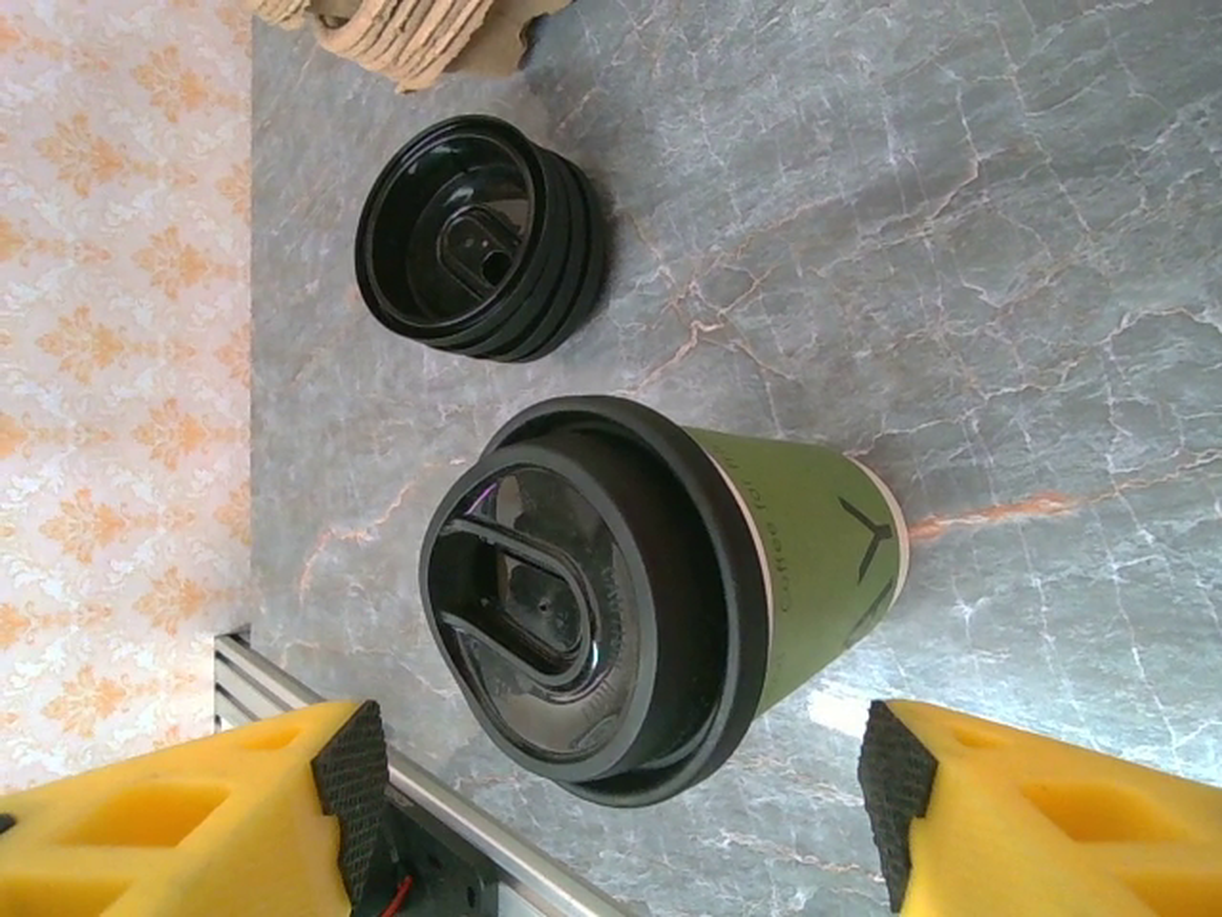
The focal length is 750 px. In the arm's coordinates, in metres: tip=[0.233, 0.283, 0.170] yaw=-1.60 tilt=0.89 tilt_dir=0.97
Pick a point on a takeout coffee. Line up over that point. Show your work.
Takeout coffee: at (802, 554)
Where the gripper would land: (1029, 574)
Offset right in the picture ≈ -0.019 m
Offset up in the picture ≈ 0.011 m
Picture right, in the arm's axes = (cos(yaw), sin(yaw)) = (cos(-1.60), sin(-1.60)) = (-0.029, -1.000)
Picture up, in the arm's axes = (-sin(yaw), cos(yaw)) = (1.000, -0.029)
Move = offset right × picture right + offset up × picture up = -0.019 × (-0.029, -1.000) + 0.011 × (1.000, -0.029) = (0.012, 0.019) m
New position = tip + move = (0.233, 0.283) + (0.012, 0.019) = (0.245, 0.302) m
Length of the move = √(0.012² + 0.019²) = 0.022 m
Lined up before moving (within 0.02 m)? 0.022 ≥ 0.02, so no
